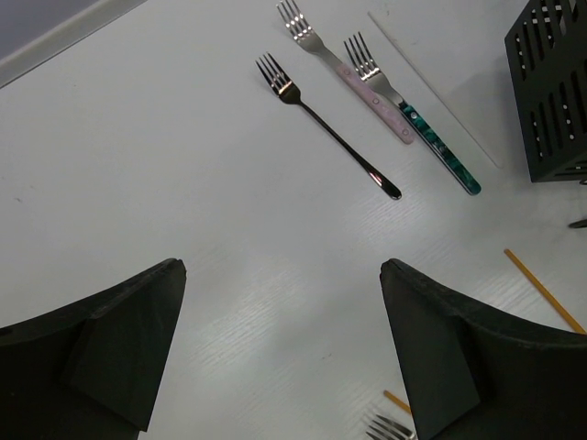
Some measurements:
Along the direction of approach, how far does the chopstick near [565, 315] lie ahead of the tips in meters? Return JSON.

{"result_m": 0.062}

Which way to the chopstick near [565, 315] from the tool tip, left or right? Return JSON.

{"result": "right"}

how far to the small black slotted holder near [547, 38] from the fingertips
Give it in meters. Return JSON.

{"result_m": 0.304}

